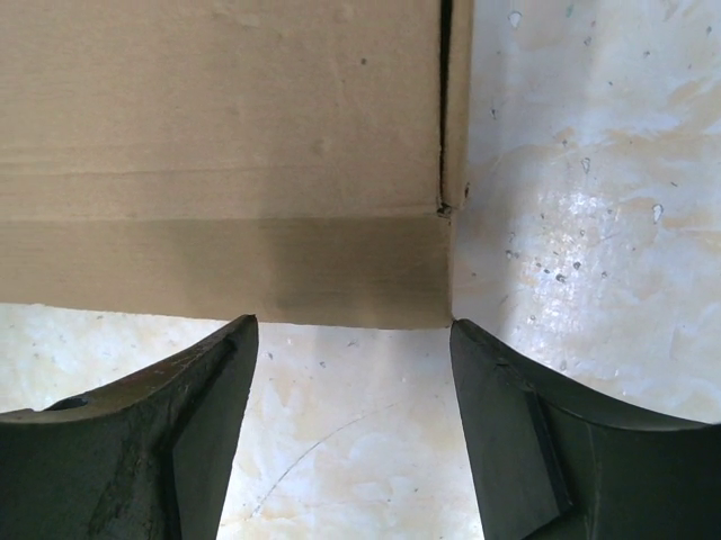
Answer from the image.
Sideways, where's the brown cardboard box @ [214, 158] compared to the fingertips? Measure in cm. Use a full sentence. The left-right offset of the brown cardboard box @ [214, 158] with respect to the end effector is 3.9cm to the left.
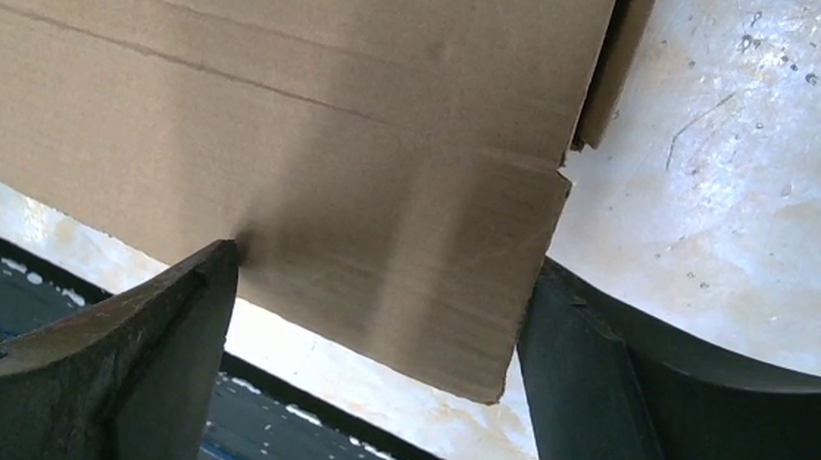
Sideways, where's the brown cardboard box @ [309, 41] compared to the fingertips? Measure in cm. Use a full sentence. The left-right offset of the brown cardboard box @ [309, 41] with respect to the end effector is 1.1cm to the left.
